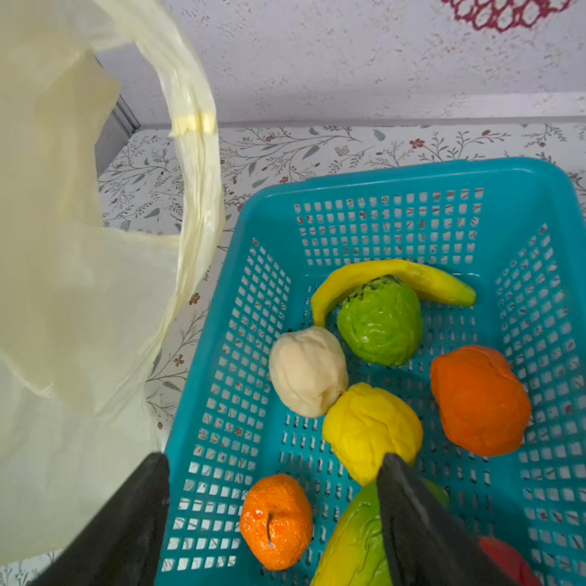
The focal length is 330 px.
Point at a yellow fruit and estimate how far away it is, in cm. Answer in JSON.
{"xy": [370, 426], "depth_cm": 23.2}
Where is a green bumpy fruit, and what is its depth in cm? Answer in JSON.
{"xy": [380, 322], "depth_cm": 26.6}
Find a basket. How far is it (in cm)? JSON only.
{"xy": [572, 497], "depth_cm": 18.6}
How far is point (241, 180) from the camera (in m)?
0.523
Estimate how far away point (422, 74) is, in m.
0.451
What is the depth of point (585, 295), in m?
0.192
